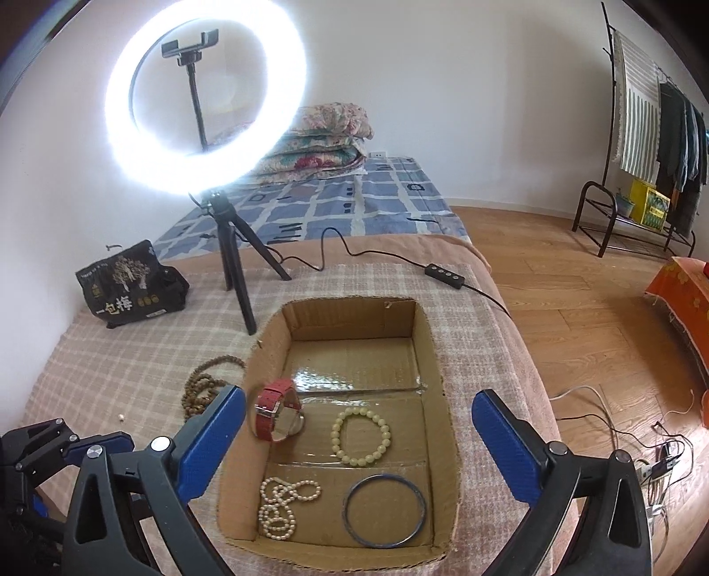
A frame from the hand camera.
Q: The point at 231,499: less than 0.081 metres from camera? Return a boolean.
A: false
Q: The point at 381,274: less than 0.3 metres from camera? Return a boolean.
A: false
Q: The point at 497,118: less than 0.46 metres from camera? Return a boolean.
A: false
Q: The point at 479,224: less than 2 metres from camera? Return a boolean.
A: true
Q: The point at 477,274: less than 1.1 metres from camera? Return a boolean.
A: true
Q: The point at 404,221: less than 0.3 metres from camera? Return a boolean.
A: false
